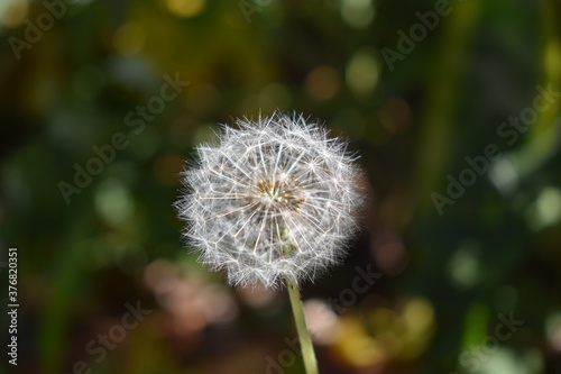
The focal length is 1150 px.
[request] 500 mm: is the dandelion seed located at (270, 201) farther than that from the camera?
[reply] Nope.
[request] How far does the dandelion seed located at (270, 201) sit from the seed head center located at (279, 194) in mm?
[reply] 3 mm.
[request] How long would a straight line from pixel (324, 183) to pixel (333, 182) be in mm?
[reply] 2 mm.
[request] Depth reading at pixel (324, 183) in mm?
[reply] 287 mm.
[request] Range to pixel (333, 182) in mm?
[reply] 286 mm.
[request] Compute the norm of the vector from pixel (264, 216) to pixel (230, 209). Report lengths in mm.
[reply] 14 mm.
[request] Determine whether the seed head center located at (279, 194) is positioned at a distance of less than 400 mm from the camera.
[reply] Yep.
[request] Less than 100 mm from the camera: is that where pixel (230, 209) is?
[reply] Nope.
